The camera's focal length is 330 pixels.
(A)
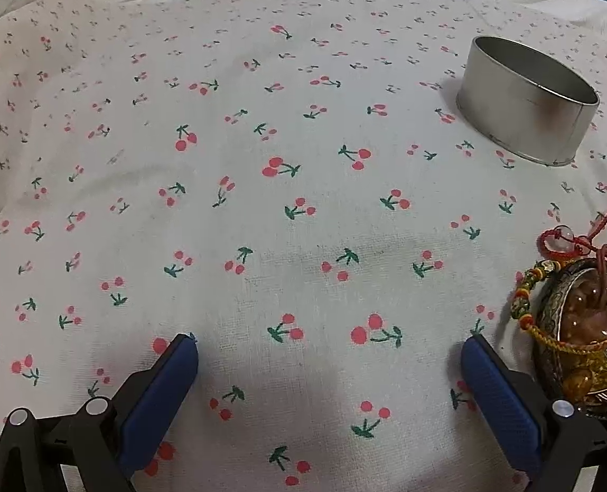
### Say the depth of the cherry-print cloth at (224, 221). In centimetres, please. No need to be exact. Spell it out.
fourteen centimetres

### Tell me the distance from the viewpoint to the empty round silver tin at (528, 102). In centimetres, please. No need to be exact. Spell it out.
fourteen centimetres

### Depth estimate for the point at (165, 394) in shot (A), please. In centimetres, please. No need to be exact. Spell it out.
eight centimetres

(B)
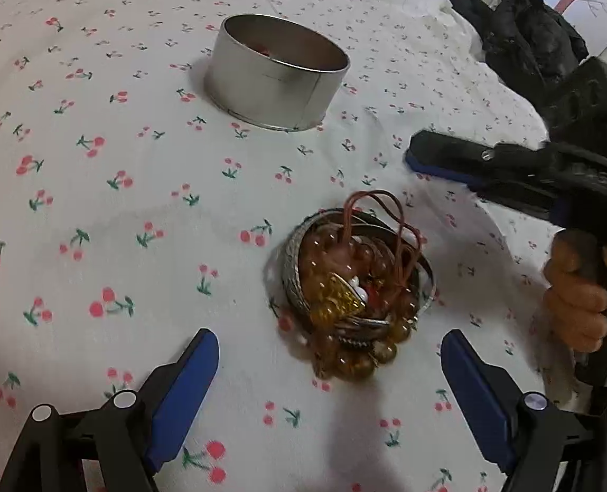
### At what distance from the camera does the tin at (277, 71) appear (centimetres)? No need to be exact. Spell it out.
seventeen centimetres

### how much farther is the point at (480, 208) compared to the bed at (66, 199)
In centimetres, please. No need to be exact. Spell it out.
fourteen centimetres

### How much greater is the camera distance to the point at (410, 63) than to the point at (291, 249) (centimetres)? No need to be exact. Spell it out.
twenty-four centimetres

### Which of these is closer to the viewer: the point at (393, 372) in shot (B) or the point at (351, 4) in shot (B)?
the point at (393, 372) in shot (B)

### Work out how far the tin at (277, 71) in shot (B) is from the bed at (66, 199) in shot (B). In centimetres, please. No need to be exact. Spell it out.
thirteen centimetres

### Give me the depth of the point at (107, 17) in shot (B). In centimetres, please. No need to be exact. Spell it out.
twenty centimetres

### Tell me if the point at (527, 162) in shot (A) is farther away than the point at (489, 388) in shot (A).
yes

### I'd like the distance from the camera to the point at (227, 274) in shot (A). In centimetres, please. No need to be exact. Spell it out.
twelve centimetres

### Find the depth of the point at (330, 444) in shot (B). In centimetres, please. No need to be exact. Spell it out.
eleven centimetres

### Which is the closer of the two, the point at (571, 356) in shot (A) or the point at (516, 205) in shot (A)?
the point at (571, 356) in shot (A)

